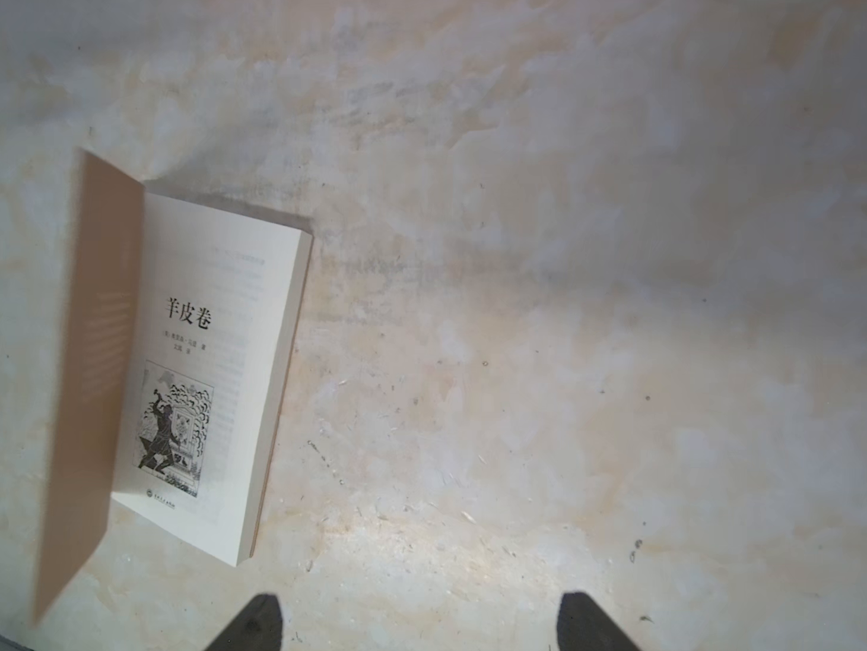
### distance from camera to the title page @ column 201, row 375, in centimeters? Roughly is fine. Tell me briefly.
The title page @ column 201, row 375 appears at a camera distance of 28 cm.

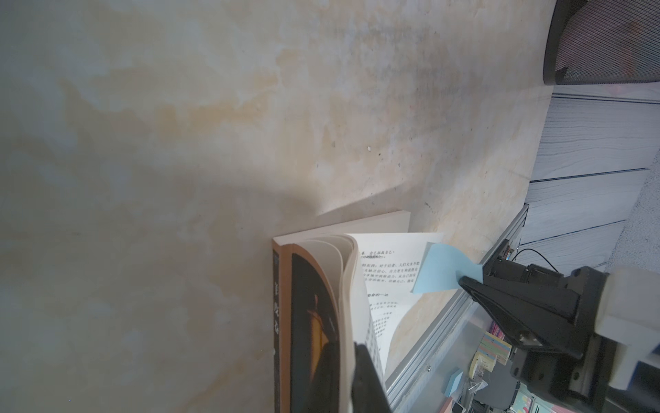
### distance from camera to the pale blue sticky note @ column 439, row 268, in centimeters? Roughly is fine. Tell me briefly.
The pale blue sticky note @ column 439, row 268 appears at a camera distance of 21 cm.

